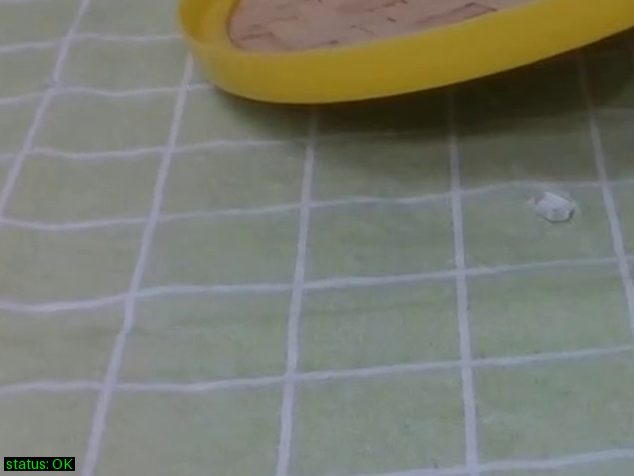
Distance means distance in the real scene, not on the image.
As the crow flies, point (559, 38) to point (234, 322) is twelve centimetres.
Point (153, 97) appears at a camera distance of forty-seven centimetres.
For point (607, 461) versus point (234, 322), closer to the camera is point (607, 461).
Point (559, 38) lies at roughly thirty-six centimetres from the camera.
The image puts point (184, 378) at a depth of thirty-five centimetres.
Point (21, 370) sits thirty-six centimetres from the camera.
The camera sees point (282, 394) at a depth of thirty-four centimetres.
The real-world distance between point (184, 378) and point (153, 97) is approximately fifteen centimetres.
